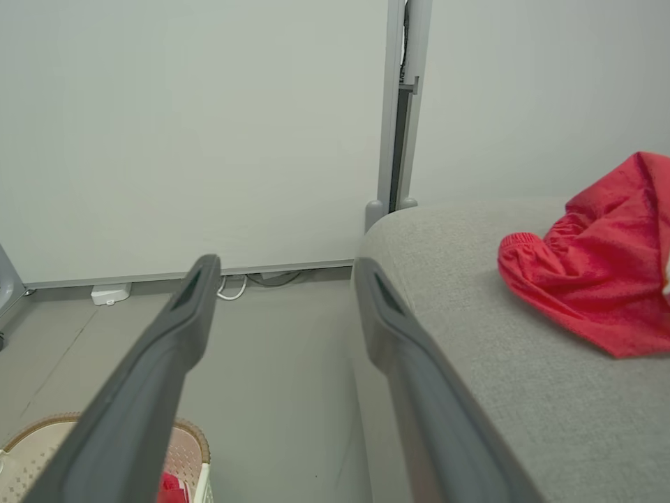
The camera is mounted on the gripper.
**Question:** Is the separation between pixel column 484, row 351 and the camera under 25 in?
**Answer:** yep

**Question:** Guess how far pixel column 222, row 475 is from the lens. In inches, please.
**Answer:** 20.5 in

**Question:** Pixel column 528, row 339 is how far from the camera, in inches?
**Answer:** 11.6 in

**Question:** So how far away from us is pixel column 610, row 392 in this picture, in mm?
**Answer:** 250 mm

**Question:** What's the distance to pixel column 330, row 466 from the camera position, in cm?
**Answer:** 54.4 cm

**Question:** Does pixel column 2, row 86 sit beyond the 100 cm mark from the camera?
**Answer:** nope

